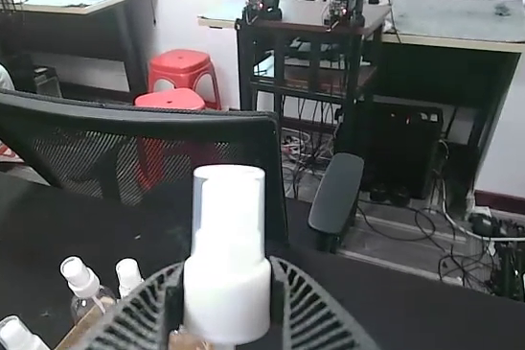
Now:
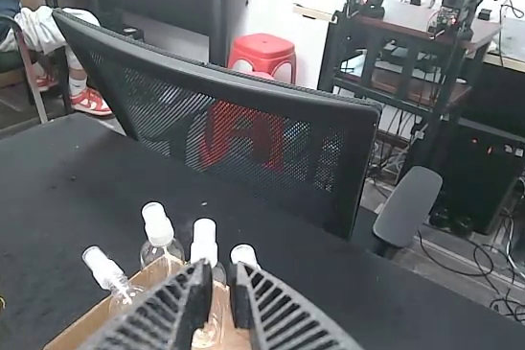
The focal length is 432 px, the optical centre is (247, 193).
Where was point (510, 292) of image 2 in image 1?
[453, 248]
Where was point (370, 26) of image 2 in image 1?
[271, 28]
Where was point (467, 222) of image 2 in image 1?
[403, 191]
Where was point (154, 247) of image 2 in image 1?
[83, 300]
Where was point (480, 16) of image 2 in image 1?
[370, 1]
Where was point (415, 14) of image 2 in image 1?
[310, 10]
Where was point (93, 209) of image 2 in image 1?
[25, 268]
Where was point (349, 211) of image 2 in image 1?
[279, 216]
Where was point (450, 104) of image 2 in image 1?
[360, 87]
